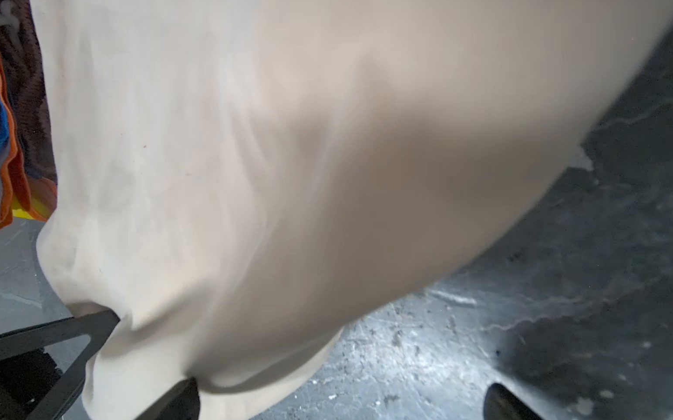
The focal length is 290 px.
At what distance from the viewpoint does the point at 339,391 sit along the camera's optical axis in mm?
142

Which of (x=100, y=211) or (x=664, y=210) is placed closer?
(x=664, y=210)

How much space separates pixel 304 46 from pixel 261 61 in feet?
0.07

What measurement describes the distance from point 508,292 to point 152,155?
0.20 metres

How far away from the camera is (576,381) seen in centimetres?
8.9

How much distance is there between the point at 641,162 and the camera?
7.8 cm

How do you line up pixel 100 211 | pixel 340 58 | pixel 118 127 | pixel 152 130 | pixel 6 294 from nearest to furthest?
pixel 340 58
pixel 152 130
pixel 118 127
pixel 100 211
pixel 6 294

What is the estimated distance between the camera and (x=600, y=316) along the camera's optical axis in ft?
0.28

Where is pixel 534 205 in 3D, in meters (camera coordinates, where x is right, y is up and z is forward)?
(0.063, 0.001, 0.092)

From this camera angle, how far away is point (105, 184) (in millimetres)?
212

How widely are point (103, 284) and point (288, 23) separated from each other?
0.22 meters

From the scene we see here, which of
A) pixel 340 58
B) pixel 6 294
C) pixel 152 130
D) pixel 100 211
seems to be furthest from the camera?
pixel 6 294

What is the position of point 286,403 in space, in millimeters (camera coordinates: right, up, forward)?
(-29, -105, 164)

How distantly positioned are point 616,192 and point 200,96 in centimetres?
17.1

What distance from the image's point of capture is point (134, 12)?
0.17 m

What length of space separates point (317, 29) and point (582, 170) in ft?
0.32

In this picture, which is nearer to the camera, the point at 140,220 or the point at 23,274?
the point at 140,220

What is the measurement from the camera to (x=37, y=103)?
245mm

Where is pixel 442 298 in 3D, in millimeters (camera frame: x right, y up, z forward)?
(41, -32, 110)

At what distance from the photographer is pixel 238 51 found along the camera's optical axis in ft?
0.44

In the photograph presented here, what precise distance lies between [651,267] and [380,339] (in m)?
0.09

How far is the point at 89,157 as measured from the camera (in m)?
0.22

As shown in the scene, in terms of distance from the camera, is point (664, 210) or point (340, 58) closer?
point (664, 210)
